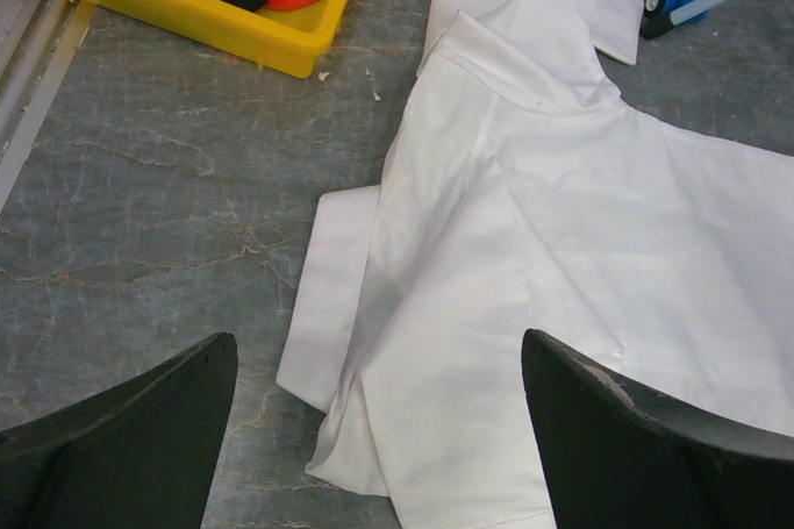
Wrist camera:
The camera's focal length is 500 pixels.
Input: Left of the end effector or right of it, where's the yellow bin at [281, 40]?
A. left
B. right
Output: A. left
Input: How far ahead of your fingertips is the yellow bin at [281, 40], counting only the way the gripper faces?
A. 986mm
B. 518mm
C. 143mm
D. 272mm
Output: D. 272mm
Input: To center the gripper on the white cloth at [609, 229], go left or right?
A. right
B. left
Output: A. right
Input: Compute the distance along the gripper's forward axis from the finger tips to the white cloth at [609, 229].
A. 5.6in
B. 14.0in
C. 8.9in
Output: C. 8.9in
